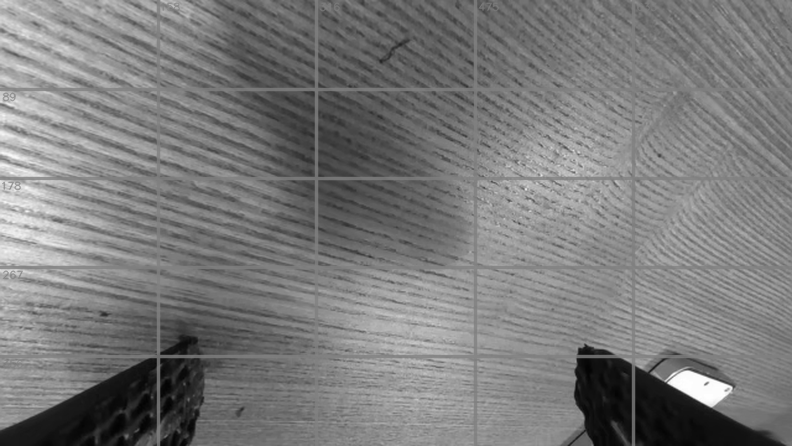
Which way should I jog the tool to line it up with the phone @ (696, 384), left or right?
right
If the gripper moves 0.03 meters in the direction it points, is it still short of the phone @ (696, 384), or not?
yep
